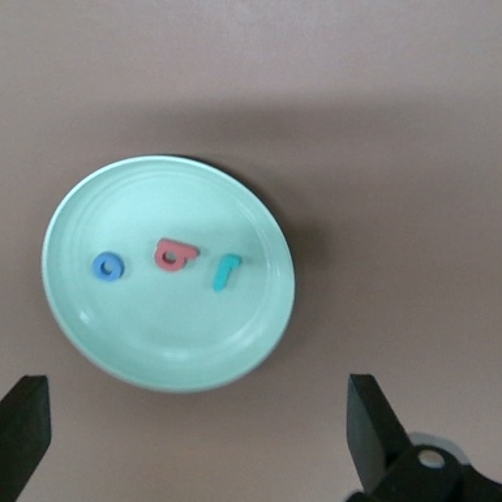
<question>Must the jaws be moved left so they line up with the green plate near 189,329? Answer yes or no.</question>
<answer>yes</answer>
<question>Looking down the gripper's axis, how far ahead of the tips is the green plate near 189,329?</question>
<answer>25.6cm</answer>
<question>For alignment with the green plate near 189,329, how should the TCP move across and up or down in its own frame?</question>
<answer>left by 2.6cm, down by 7.4cm</answer>
